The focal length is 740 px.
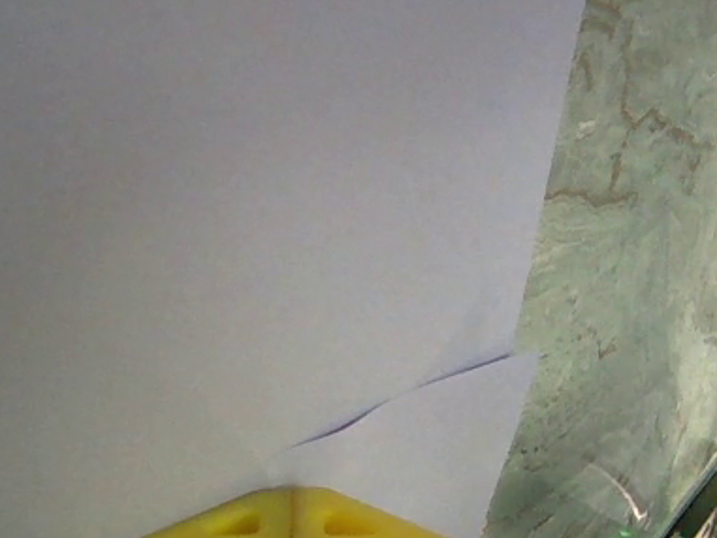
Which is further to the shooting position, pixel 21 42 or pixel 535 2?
pixel 535 2

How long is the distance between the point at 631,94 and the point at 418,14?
7.0 centimetres

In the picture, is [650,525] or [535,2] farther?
[650,525]

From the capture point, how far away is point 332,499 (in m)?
0.086

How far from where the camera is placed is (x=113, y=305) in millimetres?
62

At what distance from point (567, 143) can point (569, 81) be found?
1.1 centimetres

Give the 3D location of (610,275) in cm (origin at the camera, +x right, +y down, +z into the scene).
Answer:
(5.3, 0.1, 16.3)

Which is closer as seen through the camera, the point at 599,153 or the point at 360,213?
the point at 360,213

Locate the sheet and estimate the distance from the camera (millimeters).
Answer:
(136, 140), 57 millimeters

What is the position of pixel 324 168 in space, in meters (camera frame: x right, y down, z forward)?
(-0.004, -0.011, 0.077)

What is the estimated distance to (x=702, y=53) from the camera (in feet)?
0.522

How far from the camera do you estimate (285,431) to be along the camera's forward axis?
89 mm

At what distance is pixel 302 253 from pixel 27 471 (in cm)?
3.5

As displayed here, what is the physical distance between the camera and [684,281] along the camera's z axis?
0.707 ft

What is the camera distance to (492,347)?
12.9cm

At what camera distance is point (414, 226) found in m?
0.095

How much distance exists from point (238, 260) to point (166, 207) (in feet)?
0.038

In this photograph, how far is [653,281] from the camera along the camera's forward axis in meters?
0.191
